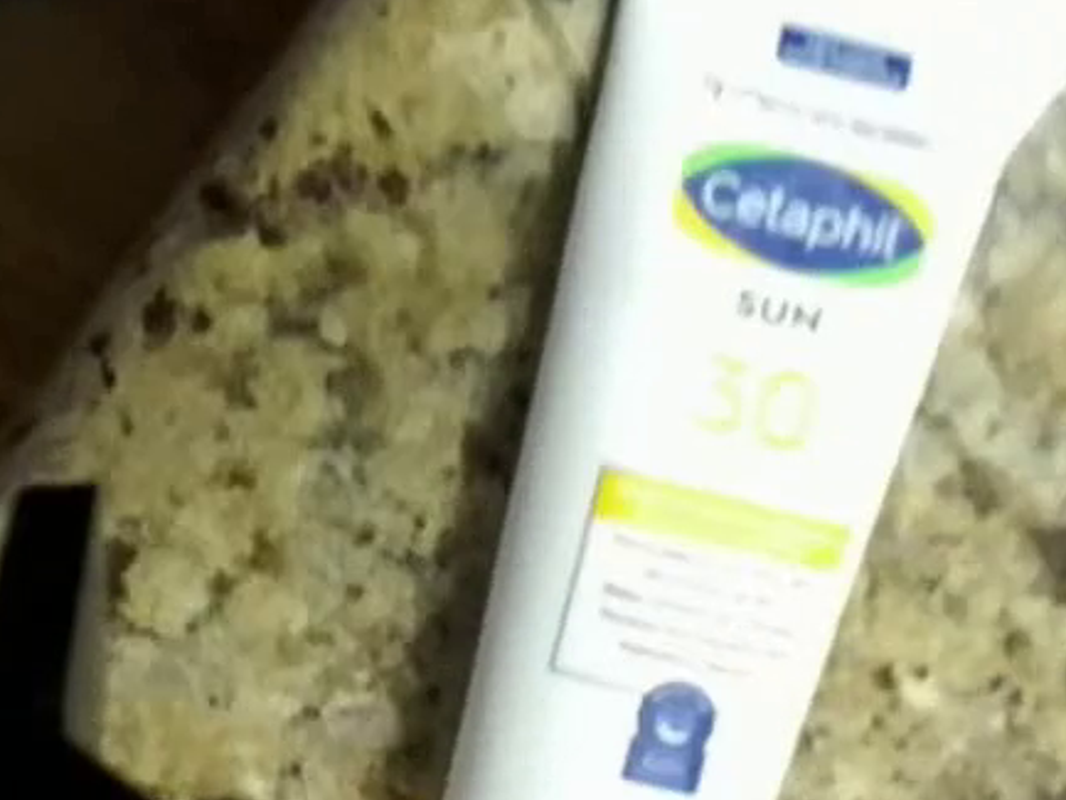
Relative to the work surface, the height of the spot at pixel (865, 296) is 2 cm.
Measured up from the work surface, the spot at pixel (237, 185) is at 0 cm.
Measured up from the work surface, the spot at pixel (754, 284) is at 2 cm.
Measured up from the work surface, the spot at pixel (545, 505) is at 2 cm.
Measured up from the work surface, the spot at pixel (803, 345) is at 2 cm.
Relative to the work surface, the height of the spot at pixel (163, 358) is 0 cm.
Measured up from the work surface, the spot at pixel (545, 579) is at 2 cm.
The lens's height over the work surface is 25 cm.
